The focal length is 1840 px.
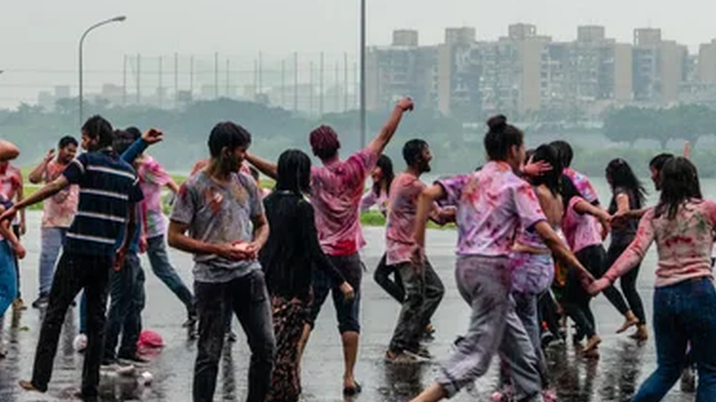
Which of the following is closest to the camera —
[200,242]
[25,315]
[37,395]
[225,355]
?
[200,242]

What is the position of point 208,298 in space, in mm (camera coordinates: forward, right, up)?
(9992, -813, -528)

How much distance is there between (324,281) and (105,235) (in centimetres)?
139

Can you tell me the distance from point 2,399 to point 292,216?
2509 mm

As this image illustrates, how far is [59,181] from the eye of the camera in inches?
450

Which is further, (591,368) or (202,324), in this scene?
(591,368)

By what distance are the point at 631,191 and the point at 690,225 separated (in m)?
5.50

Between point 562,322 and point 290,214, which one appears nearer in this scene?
point 290,214

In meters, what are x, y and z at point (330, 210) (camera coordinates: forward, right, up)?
(11.73, -0.18, -0.06)

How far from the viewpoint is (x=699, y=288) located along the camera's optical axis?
9.44 m

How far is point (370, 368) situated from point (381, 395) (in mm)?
1518

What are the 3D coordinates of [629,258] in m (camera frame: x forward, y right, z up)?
(9.69, 1.43, -0.30)

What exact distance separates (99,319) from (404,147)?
8.07 feet

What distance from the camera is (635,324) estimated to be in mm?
15855

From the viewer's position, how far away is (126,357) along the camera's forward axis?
43.8 ft

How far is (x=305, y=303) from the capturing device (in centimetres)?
1071

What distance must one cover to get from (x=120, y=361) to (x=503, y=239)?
4.53 m

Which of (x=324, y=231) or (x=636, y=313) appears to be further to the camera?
(x=636, y=313)

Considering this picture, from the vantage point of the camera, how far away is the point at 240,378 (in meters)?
12.8

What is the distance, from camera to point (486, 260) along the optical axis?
956cm

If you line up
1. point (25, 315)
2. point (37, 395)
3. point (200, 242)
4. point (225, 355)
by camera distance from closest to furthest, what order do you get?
point (200, 242) < point (37, 395) < point (225, 355) < point (25, 315)

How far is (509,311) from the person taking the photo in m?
9.74

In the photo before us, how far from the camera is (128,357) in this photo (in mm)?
13331
